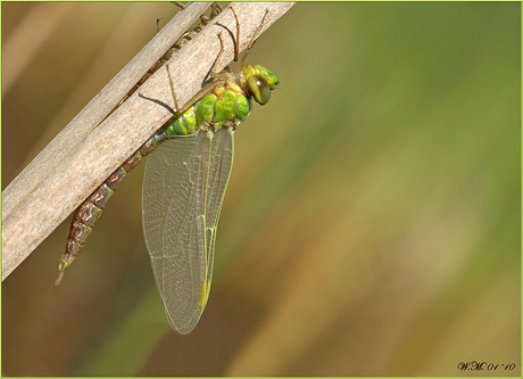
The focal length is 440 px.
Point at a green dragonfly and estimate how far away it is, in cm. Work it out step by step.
Pixel: (184, 186)
Edges: (168, 320), (266, 13)
Size in pixels = sqrt((266 - 168)**2 + (320 - 13)**2) = 322 px
Physical size ~ 5.4 cm
Depth = focal length * physical size / size in pixels = 440 * 5.4 / 322 = 7.4 cm
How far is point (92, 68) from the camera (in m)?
0.09
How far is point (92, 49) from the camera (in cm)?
8.5
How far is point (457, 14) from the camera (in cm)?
8.1
